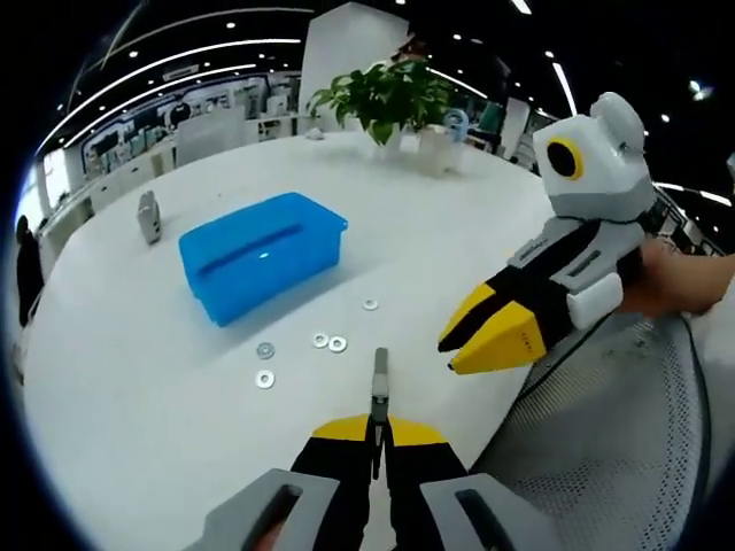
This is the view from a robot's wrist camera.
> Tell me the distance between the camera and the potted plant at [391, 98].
454 mm
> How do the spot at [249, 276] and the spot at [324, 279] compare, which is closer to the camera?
the spot at [249, 276]
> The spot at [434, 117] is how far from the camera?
521 mm
